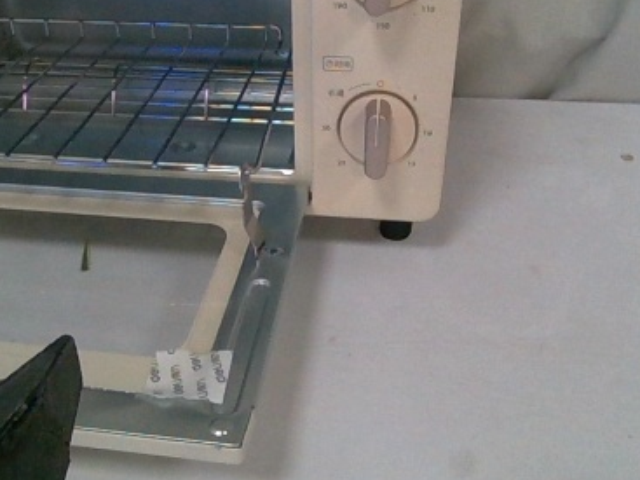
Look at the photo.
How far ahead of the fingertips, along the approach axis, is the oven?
401 millimetres.
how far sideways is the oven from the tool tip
171 millimetres to the left.
